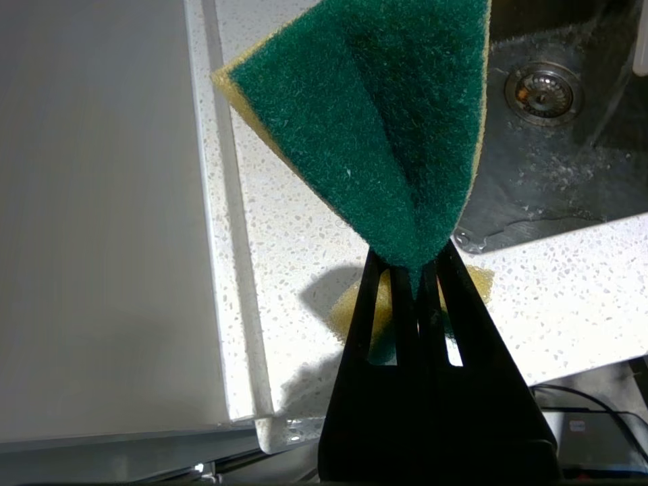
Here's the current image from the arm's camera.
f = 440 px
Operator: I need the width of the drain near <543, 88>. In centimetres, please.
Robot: Approximately 11.4 centimetres.
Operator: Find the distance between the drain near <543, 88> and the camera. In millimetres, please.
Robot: Approximately 667 millimetres.
